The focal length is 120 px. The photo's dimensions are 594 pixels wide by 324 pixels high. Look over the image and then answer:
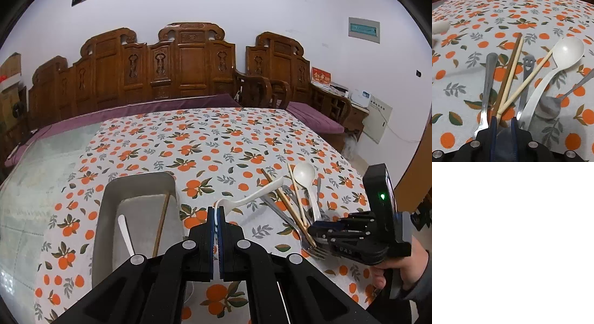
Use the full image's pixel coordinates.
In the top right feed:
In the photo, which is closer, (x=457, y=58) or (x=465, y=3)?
(x=457, y=58)

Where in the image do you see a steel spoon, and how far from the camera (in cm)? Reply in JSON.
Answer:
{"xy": [552, 105], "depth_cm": 13.4}

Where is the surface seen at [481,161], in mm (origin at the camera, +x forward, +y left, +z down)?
(61, 19, 49)

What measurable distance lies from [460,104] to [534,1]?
16.26 inches

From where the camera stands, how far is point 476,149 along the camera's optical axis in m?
0.067

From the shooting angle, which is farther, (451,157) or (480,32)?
(480,32)

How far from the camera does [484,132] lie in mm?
90

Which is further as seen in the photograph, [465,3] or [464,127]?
[465,3]

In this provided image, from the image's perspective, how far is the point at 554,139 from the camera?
0.118m

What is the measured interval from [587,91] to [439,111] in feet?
0.689

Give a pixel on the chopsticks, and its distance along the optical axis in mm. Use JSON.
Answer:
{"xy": [510, 74], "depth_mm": 173}

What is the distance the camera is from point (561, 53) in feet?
0.588

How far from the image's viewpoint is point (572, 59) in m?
0.165

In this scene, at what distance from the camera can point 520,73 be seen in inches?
6.81

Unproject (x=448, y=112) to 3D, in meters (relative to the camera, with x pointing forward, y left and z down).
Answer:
(0.142, 0.084, 0.040)

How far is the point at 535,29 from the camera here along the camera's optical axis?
0.243 metres

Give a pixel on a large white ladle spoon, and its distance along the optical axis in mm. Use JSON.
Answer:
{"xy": [568, 52], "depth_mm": 174}

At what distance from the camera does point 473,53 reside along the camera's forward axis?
205 mm

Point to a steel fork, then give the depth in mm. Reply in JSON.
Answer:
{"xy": [487, 84], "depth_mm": 164}

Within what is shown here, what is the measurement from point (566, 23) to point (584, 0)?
47.9 centimetres

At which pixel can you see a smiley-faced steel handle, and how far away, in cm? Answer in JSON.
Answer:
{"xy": [525, 76], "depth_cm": 17.0}

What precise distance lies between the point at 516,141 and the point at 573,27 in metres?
0.284
